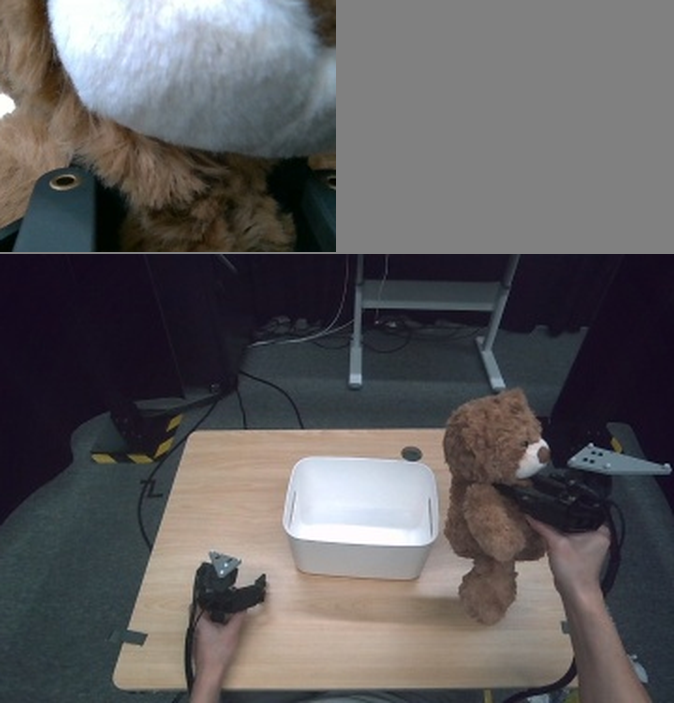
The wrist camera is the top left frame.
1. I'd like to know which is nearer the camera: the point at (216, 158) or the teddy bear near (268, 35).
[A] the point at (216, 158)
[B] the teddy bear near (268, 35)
B
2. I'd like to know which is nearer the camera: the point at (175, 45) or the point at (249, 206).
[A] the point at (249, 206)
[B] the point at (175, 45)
B
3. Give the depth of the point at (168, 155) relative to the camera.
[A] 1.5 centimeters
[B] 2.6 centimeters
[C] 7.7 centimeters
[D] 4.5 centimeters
C
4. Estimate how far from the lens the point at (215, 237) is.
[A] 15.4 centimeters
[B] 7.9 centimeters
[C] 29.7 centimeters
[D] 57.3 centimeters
B
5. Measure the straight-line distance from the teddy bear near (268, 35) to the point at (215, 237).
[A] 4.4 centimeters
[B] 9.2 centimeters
A
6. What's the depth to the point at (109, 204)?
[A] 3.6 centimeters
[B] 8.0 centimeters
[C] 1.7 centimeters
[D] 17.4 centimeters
B
